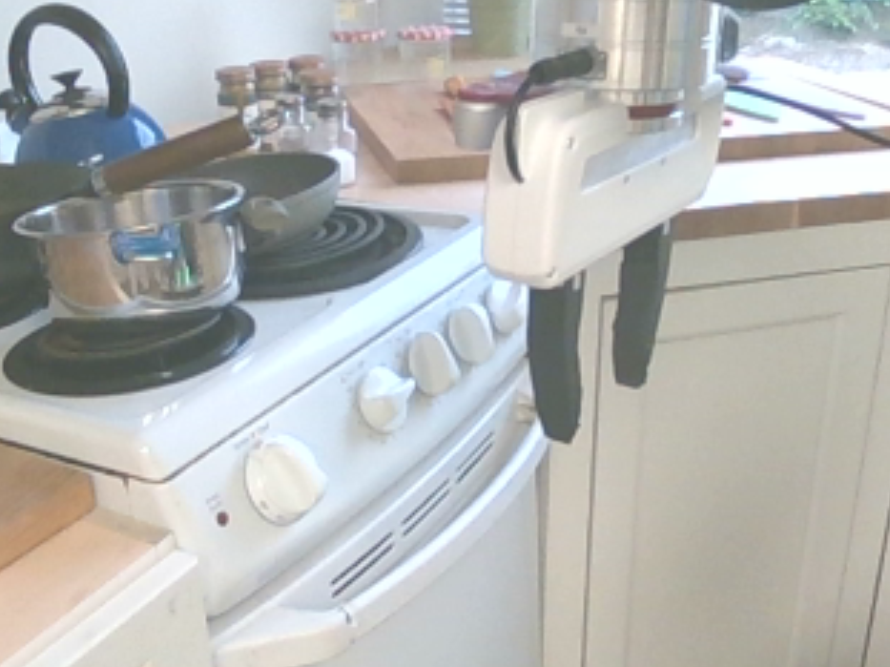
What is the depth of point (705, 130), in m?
0.616
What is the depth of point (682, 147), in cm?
59.5
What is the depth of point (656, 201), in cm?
58.2
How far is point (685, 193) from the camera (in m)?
0.613
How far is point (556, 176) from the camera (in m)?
0.488
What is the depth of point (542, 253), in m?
0.496
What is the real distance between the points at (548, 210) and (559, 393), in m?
0.119
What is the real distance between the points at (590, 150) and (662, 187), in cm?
8.7
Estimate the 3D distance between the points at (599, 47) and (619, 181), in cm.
6.6
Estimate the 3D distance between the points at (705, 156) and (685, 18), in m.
0.132
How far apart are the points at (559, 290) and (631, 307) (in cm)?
11.0
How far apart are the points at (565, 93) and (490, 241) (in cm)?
7.4
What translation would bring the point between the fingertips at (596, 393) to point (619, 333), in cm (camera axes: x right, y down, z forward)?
1.8, -3.3, 2.5
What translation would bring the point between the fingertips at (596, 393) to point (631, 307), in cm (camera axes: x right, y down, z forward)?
2.2, -4.7, 1.6
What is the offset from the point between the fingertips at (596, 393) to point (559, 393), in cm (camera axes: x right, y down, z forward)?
-2.8, -0.3, -4.7
